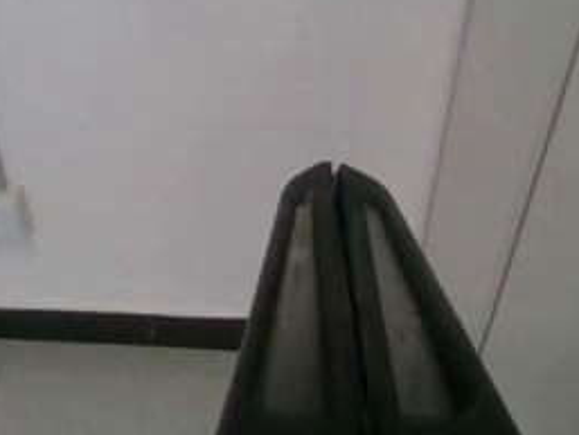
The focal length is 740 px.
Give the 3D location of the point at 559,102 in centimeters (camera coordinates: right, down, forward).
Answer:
(20.7, -8.8, 57.4)

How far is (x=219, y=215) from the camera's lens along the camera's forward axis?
1.045 meters

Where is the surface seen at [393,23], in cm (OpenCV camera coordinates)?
(11.7, -22.5, 85.9)

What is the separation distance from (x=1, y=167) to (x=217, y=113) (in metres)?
0.310

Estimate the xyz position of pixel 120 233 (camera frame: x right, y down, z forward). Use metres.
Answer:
(-0.250, 0.024, 1.067)

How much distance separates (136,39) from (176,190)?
0.229 metres

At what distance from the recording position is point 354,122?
0.947 metres

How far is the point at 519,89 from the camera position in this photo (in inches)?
25.64

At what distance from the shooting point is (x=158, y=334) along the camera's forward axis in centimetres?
119.4

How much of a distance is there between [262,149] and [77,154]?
247 millimetres

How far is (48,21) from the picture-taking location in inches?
33.63

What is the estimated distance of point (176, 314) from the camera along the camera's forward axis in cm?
117.8

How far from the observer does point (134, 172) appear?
39.25 inches

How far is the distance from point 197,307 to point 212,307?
0.083 feet

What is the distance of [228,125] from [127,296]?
363mm

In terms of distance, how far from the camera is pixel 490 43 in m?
0.752

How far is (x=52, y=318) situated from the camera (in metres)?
1.168
